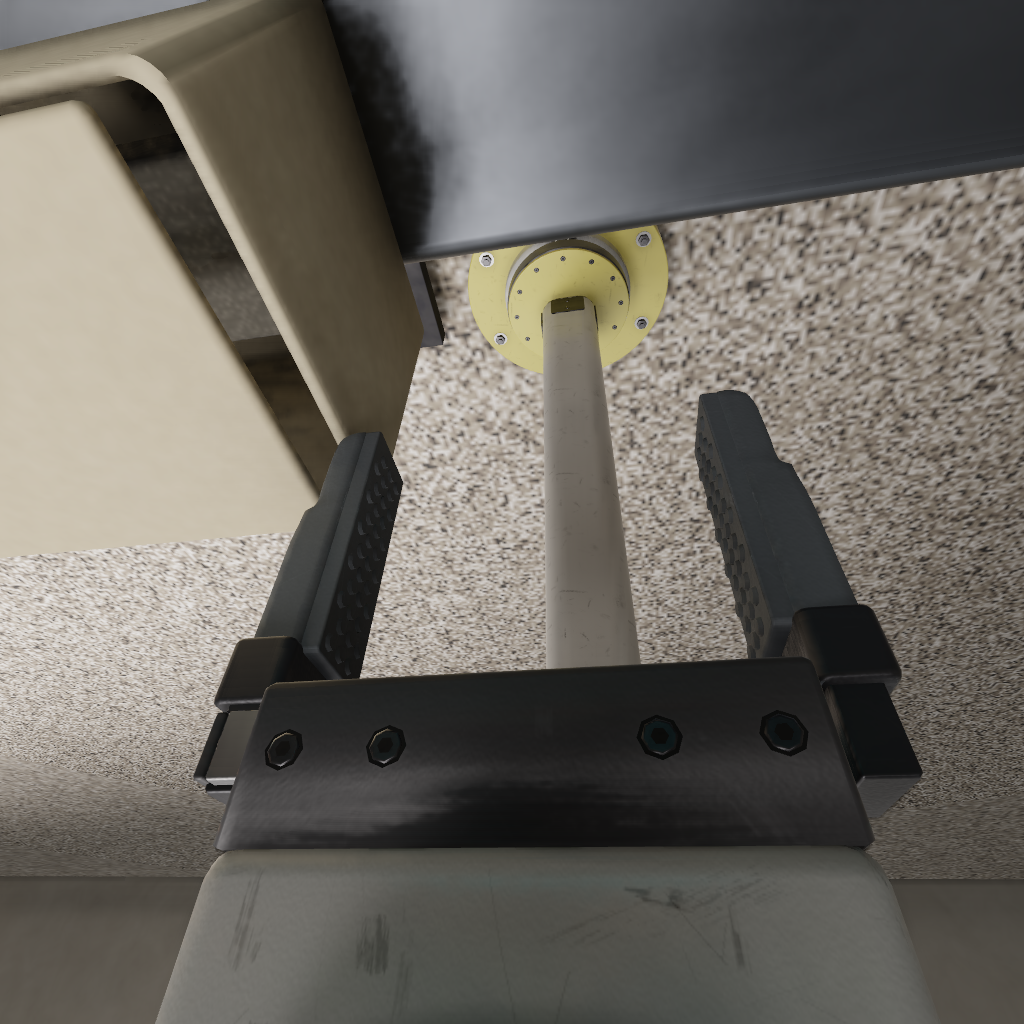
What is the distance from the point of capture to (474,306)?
3.488ft

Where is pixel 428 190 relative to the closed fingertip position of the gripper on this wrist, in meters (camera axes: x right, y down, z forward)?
(-0.032, -0.082, 0.046)

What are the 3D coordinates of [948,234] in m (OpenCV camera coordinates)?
(0.753, -0.479, 0.987)

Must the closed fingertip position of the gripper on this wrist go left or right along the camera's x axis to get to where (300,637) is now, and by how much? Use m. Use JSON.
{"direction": "left", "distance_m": 0.040}

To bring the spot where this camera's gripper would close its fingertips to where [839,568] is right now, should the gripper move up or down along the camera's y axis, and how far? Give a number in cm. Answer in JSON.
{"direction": "down", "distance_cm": 2.4}

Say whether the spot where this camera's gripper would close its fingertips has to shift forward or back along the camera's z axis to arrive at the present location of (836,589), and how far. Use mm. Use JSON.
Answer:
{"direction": "back", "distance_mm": 47}

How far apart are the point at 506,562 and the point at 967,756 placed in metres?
2.642

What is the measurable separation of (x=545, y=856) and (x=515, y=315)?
1021mm

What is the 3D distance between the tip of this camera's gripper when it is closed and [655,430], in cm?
125.3

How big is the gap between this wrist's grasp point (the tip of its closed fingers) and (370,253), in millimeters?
78

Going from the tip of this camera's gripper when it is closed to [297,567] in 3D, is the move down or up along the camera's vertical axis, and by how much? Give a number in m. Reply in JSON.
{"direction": "down", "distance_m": 0.026}

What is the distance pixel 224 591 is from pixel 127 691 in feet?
3.555

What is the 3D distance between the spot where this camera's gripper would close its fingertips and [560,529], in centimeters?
50.7

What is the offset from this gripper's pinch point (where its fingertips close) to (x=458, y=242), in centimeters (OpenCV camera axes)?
(-2.4, -7.2, 5.7)

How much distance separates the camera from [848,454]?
1.362 metres

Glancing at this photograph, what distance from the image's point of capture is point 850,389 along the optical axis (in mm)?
1227

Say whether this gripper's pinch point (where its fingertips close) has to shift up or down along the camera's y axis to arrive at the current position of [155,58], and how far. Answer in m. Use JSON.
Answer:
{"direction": "up", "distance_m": 0.050}

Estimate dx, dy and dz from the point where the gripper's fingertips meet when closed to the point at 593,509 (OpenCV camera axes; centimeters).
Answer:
(8.5, 1.3, 51.4)

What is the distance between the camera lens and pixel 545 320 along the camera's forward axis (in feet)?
3.131

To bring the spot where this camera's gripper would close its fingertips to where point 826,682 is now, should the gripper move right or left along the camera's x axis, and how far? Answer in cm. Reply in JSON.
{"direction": "right", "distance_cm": 3.4}
